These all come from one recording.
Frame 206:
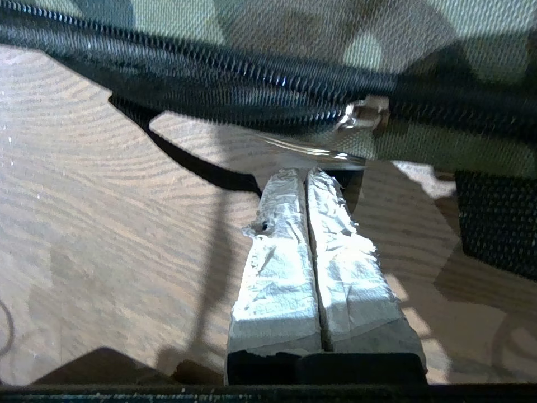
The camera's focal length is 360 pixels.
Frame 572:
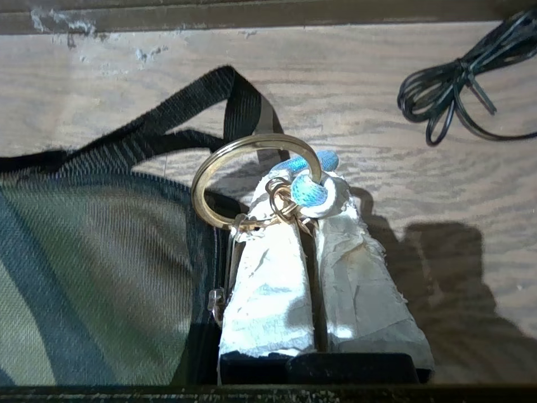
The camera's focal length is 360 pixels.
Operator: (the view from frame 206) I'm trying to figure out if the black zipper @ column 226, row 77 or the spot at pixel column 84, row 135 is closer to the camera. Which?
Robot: the black zipper @ column 226, row 77
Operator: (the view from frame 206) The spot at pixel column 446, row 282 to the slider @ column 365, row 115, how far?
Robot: ~20.9 cm
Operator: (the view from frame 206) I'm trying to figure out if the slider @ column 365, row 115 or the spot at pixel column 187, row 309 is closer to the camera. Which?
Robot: the slider @ column 365, row 115
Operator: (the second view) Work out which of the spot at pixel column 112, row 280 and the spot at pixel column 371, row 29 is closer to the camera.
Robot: the spot at pixel column 112, row 280
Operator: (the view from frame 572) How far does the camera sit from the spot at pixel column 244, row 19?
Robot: ~31.0 cm
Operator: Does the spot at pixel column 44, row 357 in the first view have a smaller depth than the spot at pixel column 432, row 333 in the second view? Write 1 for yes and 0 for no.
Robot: 0
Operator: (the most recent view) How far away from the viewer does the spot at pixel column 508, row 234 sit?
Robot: ~25.9 cm
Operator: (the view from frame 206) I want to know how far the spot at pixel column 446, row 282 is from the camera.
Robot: ~25.9 cm
